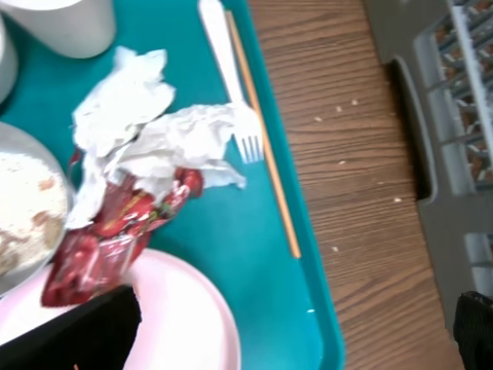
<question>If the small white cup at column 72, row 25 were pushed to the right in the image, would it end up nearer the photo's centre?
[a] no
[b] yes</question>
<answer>[b]</answer>
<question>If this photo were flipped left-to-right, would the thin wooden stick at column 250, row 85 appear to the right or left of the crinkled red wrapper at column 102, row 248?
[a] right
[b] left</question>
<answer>[b]</answer>
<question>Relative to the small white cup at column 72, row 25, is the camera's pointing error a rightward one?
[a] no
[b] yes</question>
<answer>[b]</answer>
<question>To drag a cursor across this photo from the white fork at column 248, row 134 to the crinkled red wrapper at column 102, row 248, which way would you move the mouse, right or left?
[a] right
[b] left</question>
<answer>[b]</answer>
